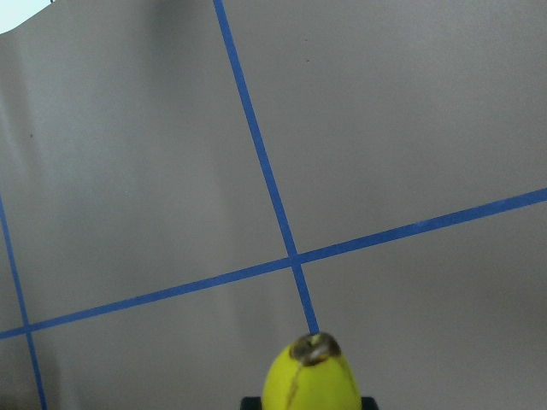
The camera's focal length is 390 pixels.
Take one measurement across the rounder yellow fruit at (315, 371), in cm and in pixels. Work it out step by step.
Real size ≈ 2.9 cm
Endpoints: (269, 371), (350, 371)
Apparent size = 350 - 269 = 81 px
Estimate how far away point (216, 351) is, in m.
0.432
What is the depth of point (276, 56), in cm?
40.4
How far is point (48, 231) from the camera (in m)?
0.520
